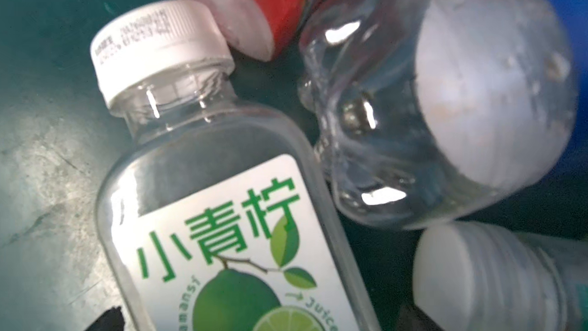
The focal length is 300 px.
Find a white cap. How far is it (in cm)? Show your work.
Position in the image: (167, 34)
Edge pixels: (94, 66), (218, 29)
Size in pixels = sqrt((218 - 94)^2 + (66 - 29)^2) = 129 px
Actual size ≈ 3.6 cm
Distance = focal length * actual size / size in pixels = 300 * 3.6 / 129 = 8.4 cm
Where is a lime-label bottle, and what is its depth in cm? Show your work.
Position in the image: (227, 249)
Edge pixels: (120, 284), (330, 204)
Size in pixels = sqrt((330 - 120)^2 + (284 - 204)^2) = 225 px
Actual size ≈ 6.1 cm
Distance = focal length * actual size / size in pixels = 300 * 6.1 / 225 = 8.1 cm
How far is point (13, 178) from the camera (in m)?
0.124
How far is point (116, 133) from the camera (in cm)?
12.2
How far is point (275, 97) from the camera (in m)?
0.119
